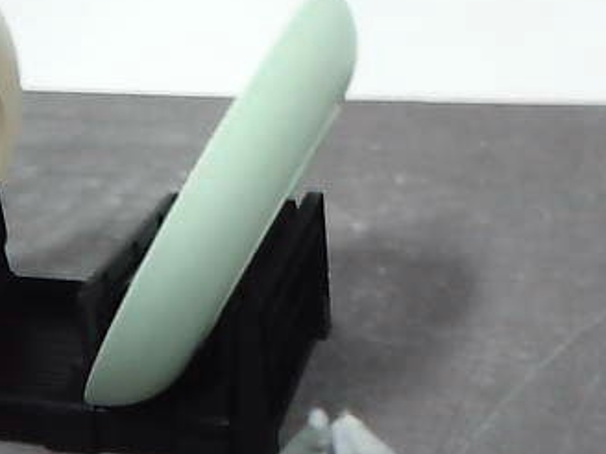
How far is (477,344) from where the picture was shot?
1.358 ft

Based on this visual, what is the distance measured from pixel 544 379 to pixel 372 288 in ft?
0.392

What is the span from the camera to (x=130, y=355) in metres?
0.290

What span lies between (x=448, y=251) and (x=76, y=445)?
9.88 inches

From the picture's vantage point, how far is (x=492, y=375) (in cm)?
39.0

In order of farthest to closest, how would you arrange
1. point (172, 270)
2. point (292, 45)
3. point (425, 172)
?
point (425, 172), point (292, 45), point (172, 270)

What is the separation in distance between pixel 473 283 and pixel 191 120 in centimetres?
36.9

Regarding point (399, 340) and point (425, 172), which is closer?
point (399, 340)

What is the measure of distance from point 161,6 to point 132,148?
0.596ft

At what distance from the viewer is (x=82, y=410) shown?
351mm

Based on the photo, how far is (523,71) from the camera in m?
0.753

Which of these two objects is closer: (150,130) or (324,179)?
(324,179)

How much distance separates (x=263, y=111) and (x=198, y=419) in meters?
0.137

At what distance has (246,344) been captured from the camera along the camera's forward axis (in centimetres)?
31.4

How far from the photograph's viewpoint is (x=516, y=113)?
73.2 cm

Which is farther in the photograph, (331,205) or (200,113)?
(200,113)

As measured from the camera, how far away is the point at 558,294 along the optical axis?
454 millimetres

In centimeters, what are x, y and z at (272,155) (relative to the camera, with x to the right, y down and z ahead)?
(-1.0, -2.3, 27.4)

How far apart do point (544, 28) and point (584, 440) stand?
47.9 cm

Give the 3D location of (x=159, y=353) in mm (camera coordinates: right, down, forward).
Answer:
(-50, 45, 292)

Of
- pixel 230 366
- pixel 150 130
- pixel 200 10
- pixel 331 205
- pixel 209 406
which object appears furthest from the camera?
pixel 200 10

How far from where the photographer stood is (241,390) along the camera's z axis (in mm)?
323

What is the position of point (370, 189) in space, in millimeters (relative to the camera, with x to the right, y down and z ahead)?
(49, -27, 602)
